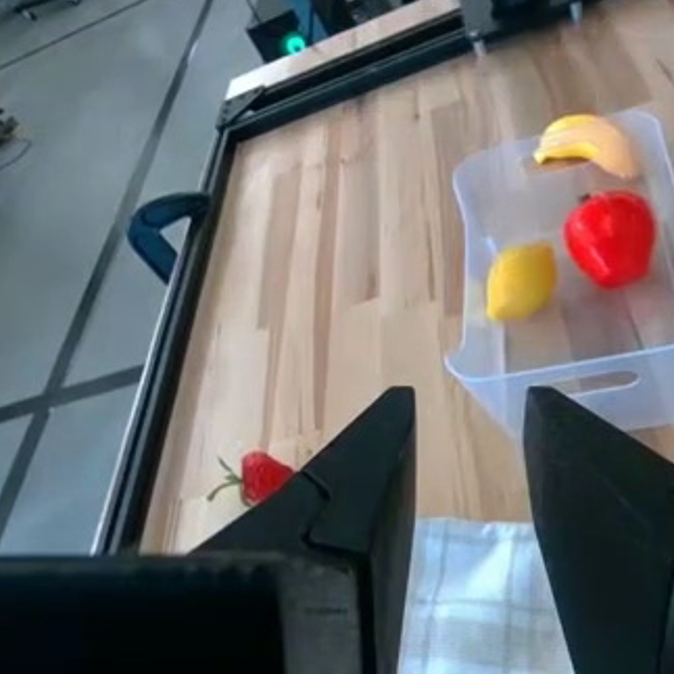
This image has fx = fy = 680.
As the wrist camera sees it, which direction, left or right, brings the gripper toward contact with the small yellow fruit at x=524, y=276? Right
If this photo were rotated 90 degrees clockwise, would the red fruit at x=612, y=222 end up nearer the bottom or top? Bottom
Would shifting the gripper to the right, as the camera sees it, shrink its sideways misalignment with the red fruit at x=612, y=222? Yes
